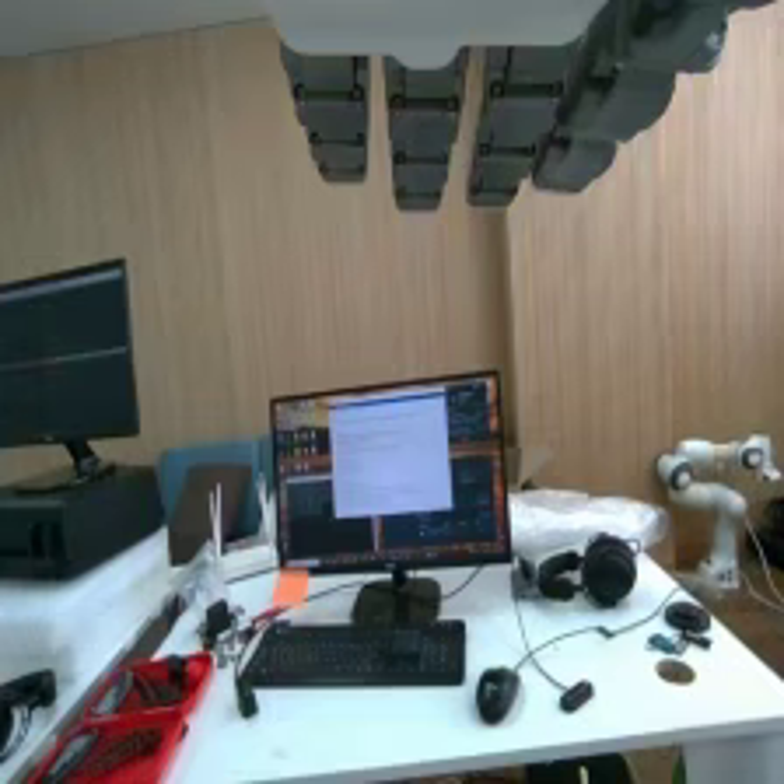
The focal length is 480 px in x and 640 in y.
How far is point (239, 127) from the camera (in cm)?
258.4
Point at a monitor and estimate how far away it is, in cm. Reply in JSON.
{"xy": [397, 481], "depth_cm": 109.5}
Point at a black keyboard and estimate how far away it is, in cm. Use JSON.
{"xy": [435, 656], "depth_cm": 91.9}
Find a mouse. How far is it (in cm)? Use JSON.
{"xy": [495, 691], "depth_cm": 78.7}
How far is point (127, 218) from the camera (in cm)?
262.2
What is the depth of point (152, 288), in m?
2.638
